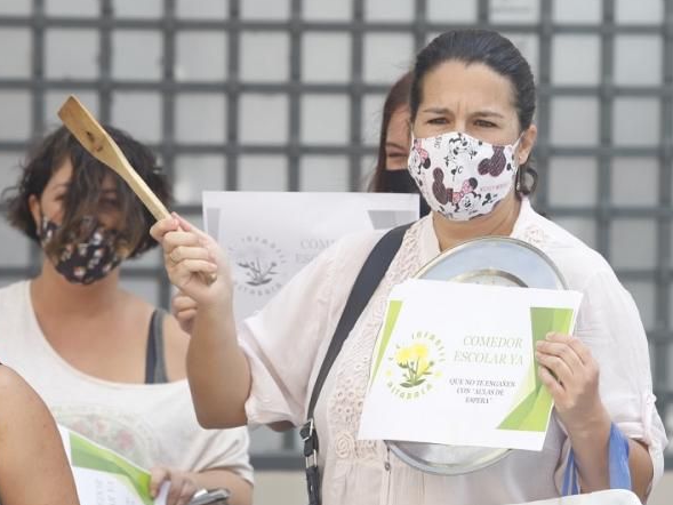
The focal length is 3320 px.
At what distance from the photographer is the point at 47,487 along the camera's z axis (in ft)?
17.3

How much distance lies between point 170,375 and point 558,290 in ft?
6.74

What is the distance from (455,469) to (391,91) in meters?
2.47

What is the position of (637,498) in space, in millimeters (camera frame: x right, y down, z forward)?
(460, 377, 5072)

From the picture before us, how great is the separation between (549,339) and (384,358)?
29 centimetres

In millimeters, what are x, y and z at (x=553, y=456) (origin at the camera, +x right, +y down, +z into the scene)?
(353, 332, 5391)

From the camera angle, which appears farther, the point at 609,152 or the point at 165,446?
the point at 609,152

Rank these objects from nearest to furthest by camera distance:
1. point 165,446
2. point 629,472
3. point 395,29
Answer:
point 629,472 → point 165,446 → point 395,29

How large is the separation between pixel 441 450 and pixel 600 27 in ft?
23.3

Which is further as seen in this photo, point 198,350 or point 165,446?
point 165,446

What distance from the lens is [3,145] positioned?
12283mm

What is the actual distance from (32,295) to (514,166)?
2.06 meters

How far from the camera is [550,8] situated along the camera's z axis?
12.2 m

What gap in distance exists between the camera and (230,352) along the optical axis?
5814 millimetres

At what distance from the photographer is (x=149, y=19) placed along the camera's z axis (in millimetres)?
12233

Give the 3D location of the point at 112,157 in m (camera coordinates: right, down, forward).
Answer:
(-0.38, -0.16, 5.65)

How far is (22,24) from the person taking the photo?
40.2ft

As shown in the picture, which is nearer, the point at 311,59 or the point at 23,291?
the point at 23,291

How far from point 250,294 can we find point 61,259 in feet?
2.16

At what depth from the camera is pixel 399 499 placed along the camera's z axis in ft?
17.7

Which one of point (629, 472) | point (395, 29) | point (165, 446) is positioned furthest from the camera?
point (395, 29)

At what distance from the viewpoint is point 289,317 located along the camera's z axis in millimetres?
5945

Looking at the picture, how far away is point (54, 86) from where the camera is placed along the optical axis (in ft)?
40.3
